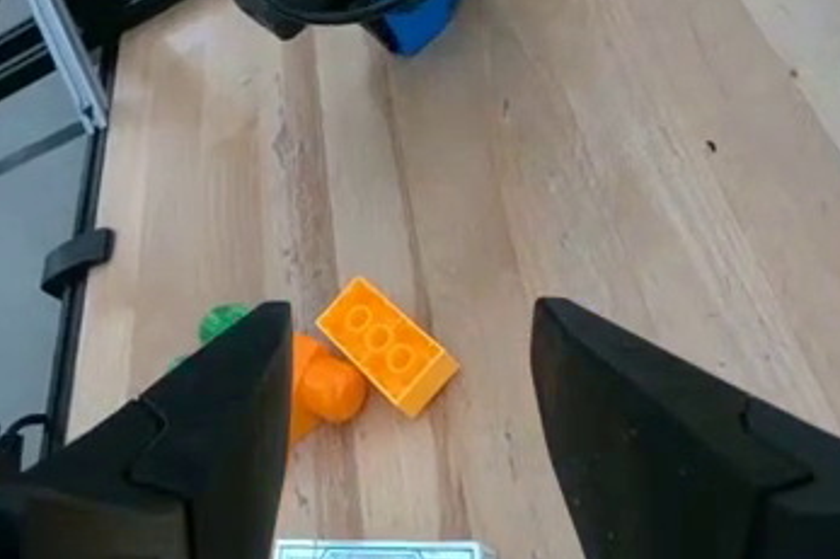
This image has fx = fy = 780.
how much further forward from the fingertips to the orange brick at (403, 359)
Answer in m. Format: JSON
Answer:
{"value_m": 0.208}
